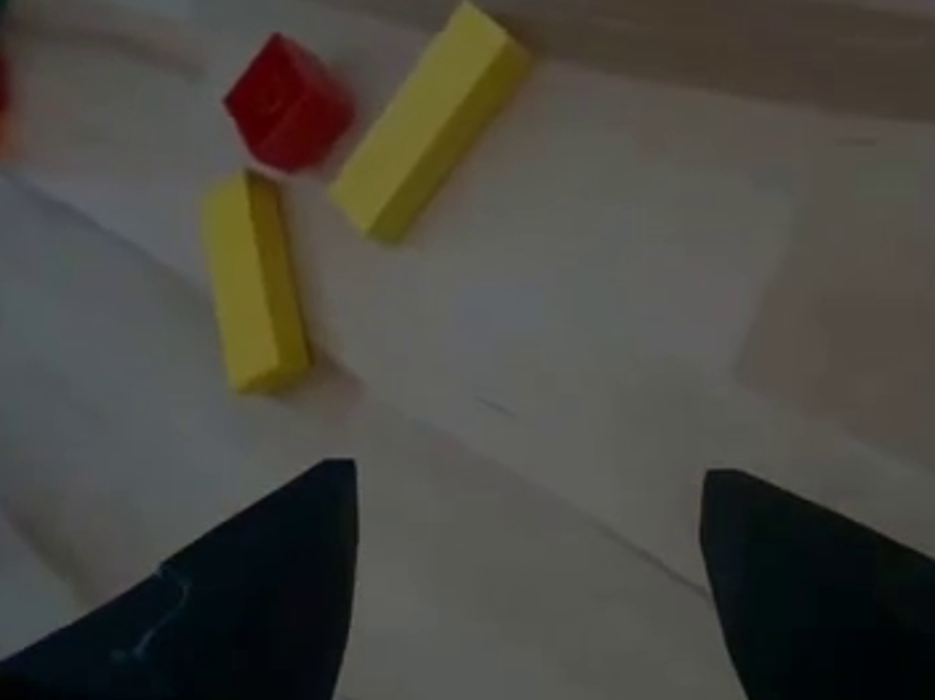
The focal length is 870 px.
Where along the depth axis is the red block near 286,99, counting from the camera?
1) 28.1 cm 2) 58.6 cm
1) 28.1 cm
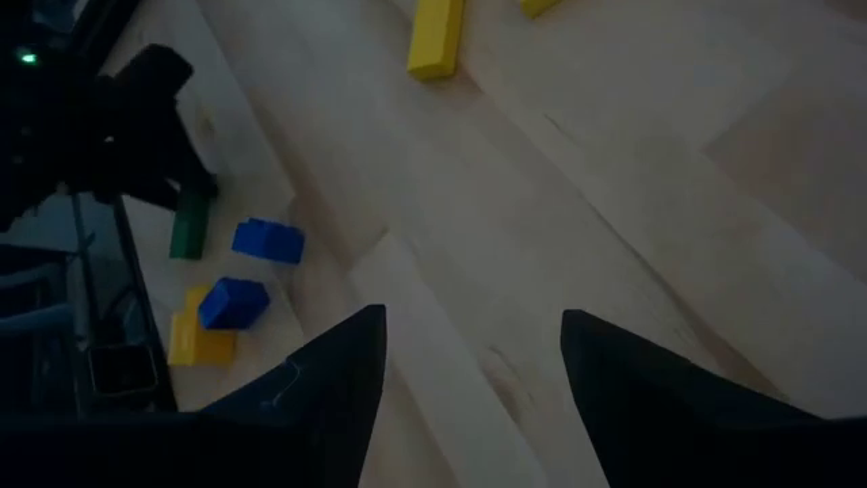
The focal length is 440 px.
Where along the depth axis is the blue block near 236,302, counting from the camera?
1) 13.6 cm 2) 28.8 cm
2) 28.8 cm
